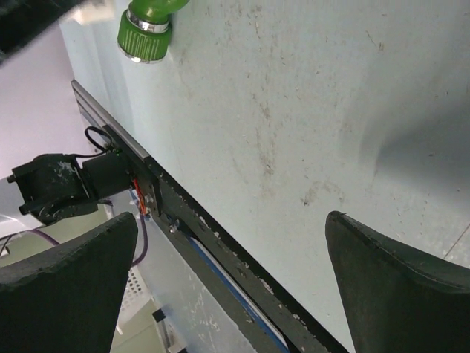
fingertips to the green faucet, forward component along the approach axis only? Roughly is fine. About 15 centimetres along the axis.
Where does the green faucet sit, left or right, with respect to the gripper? Easy: left.
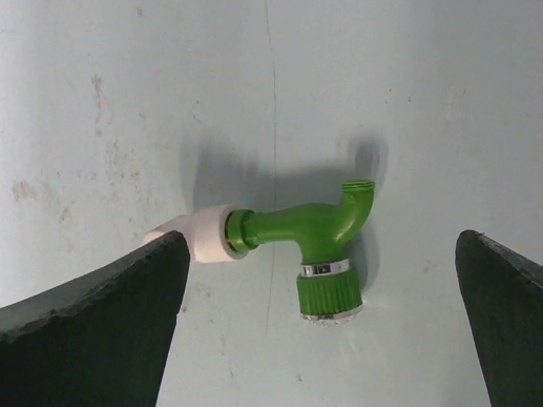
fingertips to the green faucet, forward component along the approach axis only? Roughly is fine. About 7 centimetres along the axis.
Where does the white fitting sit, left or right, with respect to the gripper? Easy: left.
